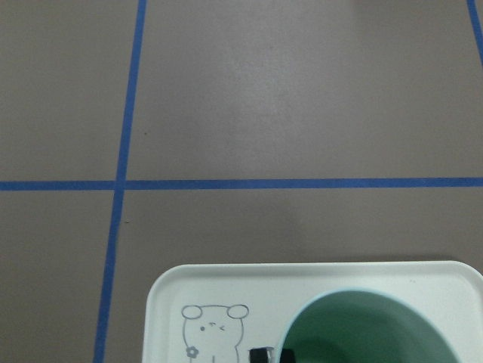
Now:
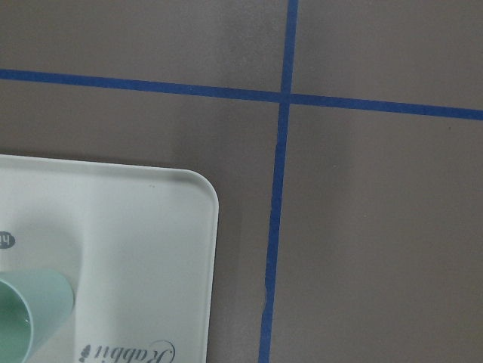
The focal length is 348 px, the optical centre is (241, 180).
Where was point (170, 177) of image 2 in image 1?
[433, 270]
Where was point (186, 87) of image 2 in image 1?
[420, 180]
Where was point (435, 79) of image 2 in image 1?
out of view
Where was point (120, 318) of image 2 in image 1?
out of view
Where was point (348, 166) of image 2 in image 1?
out of view
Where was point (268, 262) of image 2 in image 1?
out of view
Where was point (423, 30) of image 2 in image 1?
out of view
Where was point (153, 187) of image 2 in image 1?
[415, 282]
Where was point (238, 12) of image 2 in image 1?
[449, 109]
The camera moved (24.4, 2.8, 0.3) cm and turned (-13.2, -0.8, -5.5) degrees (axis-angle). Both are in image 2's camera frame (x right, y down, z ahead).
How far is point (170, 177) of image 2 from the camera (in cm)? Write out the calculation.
In image 1: (433, 270)
Lens distortion: small
Without the rotation = (433, 270) rotated by (13.2, 0.8, 5.5) degrees = (427, 206)
Parallax in x = 427 - 170 = 257 px
Pixels from centre = 427 - 241 = 186 px
Depth = (focal length · move right - pixels from centre · move ahead) / parallax = (348 · 24.4 - 186 · 0.3) / 257 = (8491.2 - 55.8) / 257 = 8435.4 / 257 = 32.8 cm
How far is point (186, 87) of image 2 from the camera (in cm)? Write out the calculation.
In image 1: (420, 180)
Lens distortion: small
Without the rotation = (420, 180) rotated by (13.2, 0.8, 5.5) degrees = (433, 116)
Parallax in x = 433 - 186 = 247 px
Pixels from centre = 433 - 241 = 192 px
Depth = (focal length · move right - pixels from centre · move ahead) / parallax = (348 · 24.4 - 192 · 0.3) / 247 = (8491.2 - 57.6) / 247 = 8433.6 / 247 = 34.1 cm
